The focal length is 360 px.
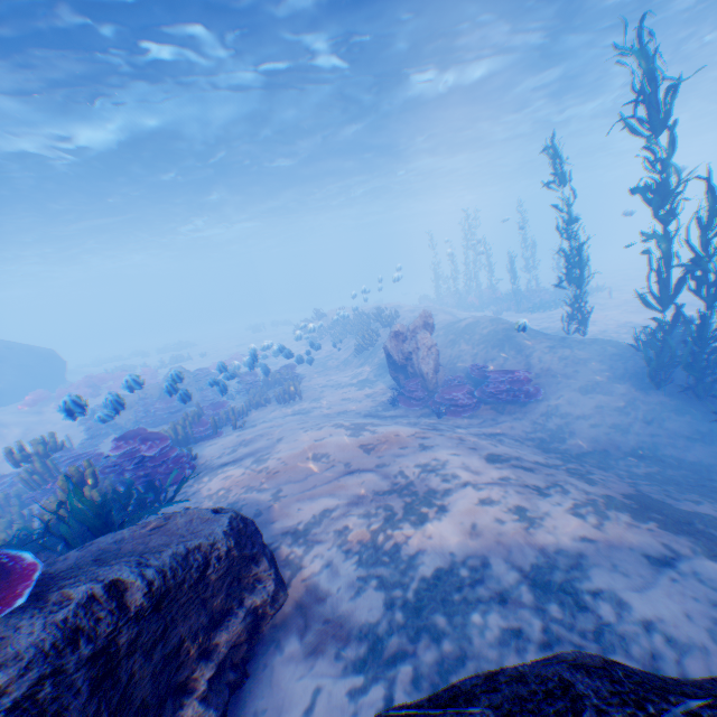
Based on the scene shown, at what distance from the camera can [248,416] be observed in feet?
46.7

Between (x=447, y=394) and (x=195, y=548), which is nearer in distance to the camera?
(x=195, y=548)

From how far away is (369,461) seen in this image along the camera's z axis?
6004 mm

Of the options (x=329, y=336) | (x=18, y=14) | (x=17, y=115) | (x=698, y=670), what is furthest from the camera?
(x=329, y=336)

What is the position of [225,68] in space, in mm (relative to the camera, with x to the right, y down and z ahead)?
(-4866, -10615, 13141)

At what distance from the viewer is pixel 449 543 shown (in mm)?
4004

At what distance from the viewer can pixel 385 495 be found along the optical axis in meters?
5.01

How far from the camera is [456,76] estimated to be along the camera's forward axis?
17109mm

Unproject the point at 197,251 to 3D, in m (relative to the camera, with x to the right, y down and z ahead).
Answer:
(-25.84, -17.20, 57.62)

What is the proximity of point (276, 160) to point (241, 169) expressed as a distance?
2.48 metres

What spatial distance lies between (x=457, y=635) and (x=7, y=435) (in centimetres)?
2078

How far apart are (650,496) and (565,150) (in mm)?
43551

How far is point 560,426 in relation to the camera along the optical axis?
28.7 ft

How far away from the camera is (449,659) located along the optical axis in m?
2.91

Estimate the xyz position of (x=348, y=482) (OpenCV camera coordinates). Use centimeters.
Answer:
(-15, 189, 548)

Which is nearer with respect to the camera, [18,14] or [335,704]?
[335,704]

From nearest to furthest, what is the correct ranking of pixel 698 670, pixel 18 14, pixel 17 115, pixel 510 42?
pixel 698 670 → pixel 18 14 → pixel 17 115 → pixel 510 42

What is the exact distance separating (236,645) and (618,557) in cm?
375

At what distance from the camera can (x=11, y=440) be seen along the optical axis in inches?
616

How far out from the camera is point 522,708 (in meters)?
1.30

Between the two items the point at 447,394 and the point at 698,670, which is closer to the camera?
the point at 698,670

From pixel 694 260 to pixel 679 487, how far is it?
477 centimetres

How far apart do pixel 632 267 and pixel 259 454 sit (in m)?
42.6
